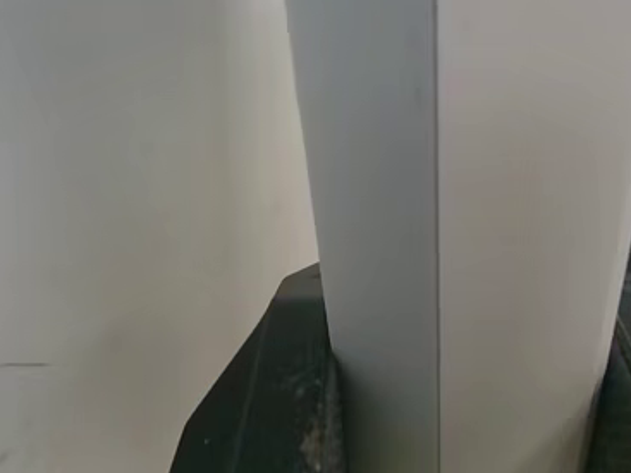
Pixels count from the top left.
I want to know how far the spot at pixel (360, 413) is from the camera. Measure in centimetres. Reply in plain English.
From the viewpoint of this photo, the spot at pixel (360, 413) is 7.1 centimetres away.

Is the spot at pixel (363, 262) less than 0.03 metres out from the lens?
no

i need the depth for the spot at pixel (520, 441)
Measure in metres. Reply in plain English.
The range from the camera to the spot at pixel (520, 441) is 0.067 metres.

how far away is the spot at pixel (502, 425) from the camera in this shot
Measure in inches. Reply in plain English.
The spot at pixel (502, 425) appears at a camera distance of 2.6 inches.

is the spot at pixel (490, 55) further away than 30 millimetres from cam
yes

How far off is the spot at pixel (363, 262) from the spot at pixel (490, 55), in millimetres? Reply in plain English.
The straight-line distance between the spot at pixel (490, 55) and the spot at pixel (363, 262) is 21 millimetres.

